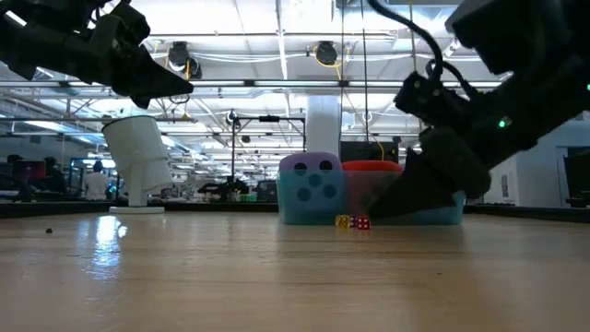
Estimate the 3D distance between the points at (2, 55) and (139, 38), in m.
0.169
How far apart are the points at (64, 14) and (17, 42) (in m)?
0.064
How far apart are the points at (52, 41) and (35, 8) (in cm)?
5.6
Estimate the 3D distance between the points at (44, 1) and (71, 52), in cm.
7.0
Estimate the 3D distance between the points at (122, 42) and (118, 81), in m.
0.055
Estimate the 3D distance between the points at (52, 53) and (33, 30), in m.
0.033
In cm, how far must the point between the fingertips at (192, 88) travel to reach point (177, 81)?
2.1
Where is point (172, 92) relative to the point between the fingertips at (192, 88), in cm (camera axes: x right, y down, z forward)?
-2.6, 0.7, -0.3
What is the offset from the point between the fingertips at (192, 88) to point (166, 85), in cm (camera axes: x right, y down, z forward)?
-2.8, 0.1, -2.0
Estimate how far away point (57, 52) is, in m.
0.373
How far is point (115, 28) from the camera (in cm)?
32.5
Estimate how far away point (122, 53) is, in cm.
36.5
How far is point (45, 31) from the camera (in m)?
0.372
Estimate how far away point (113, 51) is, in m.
0.343
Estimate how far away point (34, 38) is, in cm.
36.7
